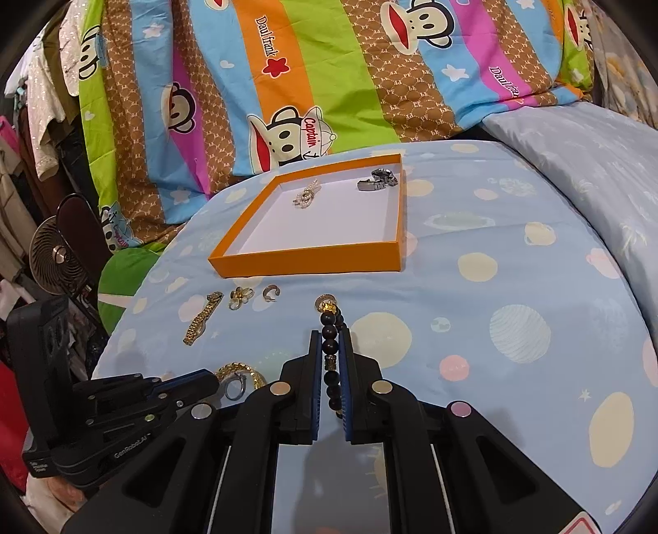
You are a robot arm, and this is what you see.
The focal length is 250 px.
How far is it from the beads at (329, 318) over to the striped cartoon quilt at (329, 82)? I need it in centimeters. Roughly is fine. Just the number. 58
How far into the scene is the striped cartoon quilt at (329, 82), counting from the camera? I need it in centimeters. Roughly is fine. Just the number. 47
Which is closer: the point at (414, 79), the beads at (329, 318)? beads at (329, 318)
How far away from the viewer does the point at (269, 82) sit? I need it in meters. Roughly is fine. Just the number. 0.48
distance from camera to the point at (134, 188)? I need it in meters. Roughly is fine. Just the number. 0.54
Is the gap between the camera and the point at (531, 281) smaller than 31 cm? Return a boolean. true
